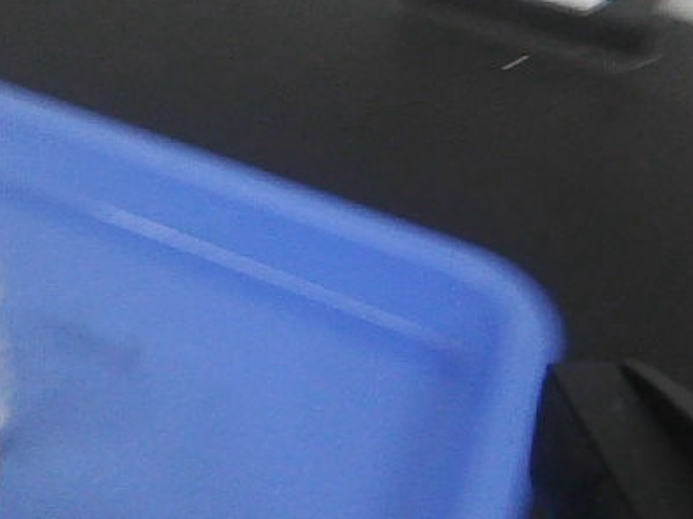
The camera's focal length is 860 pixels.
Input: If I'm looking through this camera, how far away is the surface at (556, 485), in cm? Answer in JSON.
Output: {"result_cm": 10.7}
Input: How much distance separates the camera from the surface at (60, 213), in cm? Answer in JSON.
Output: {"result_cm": 35.1}
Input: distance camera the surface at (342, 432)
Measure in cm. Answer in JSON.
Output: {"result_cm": 29.7}
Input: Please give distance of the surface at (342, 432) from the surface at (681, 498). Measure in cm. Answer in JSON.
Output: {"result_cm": 21.3}
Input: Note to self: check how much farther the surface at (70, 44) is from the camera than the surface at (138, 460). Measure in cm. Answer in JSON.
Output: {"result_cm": 18.2}
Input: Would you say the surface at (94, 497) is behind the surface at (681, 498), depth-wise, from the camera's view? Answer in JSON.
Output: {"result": true}
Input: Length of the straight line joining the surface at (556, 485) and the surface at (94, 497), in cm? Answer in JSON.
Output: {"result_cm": 19.3}
